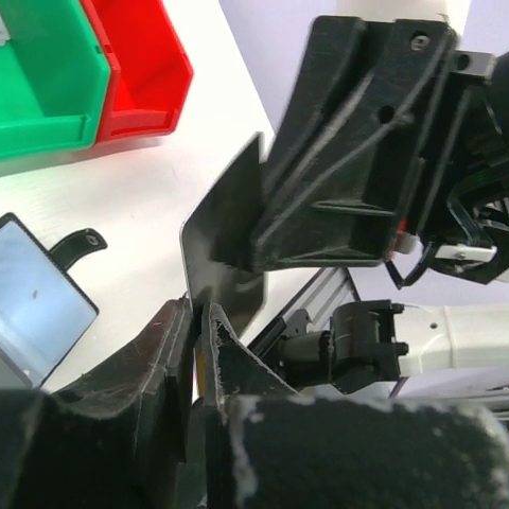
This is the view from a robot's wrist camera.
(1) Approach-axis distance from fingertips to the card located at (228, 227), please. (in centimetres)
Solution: 2.5 centimetres.
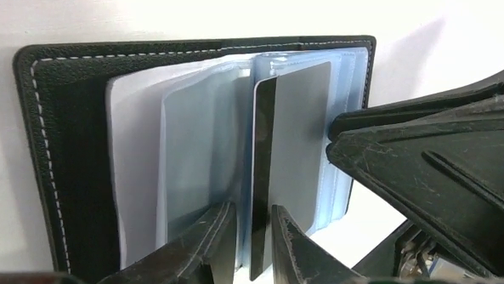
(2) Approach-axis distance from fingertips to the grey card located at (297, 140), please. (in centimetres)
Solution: 2.8 centimetres.
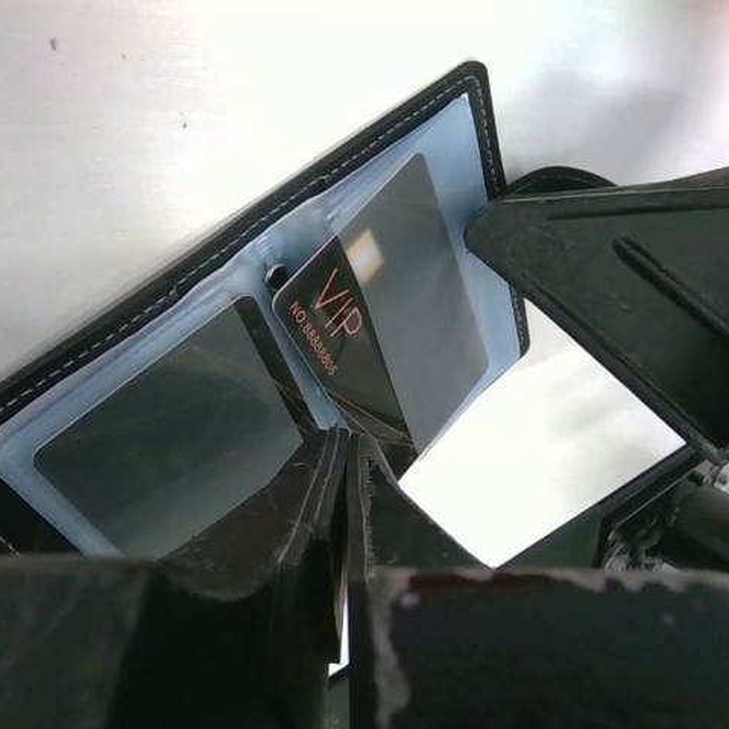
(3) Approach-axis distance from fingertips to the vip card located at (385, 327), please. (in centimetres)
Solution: 4.0 centimetres.
